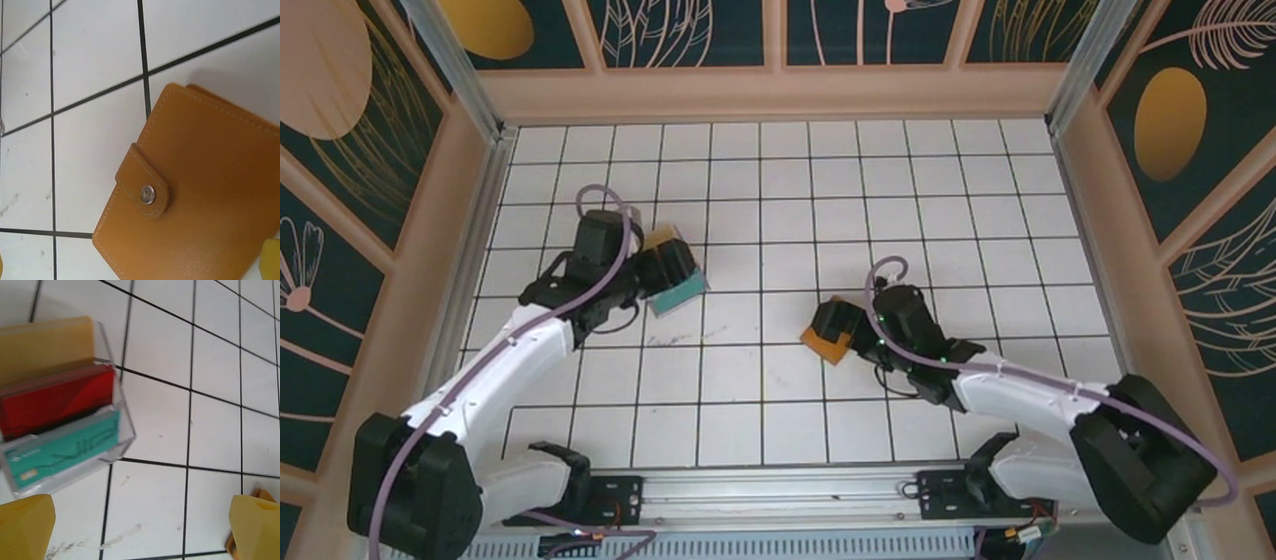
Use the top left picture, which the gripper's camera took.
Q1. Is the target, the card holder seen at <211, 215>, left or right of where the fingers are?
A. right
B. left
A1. A.

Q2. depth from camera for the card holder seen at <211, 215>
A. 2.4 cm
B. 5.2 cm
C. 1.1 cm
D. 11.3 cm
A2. D.

